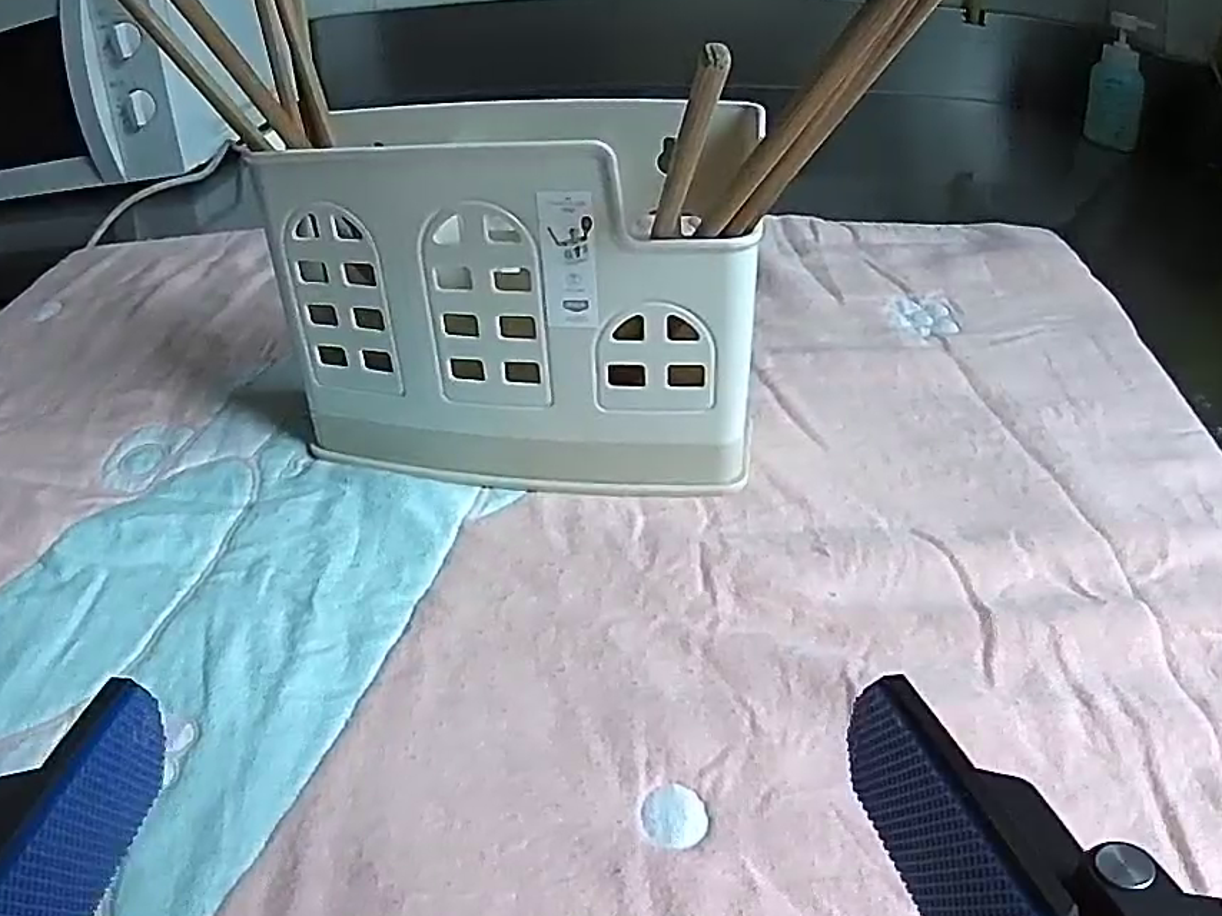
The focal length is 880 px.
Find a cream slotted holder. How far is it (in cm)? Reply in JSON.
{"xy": [490, 318], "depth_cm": 32.3}
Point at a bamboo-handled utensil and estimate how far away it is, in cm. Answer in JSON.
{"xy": [673, 208], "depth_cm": 29.1}
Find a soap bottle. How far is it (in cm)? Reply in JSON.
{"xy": [1118, 92], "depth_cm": 75.3}
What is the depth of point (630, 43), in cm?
101.6
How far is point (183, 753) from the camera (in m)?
0.27
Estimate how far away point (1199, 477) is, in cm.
31.1
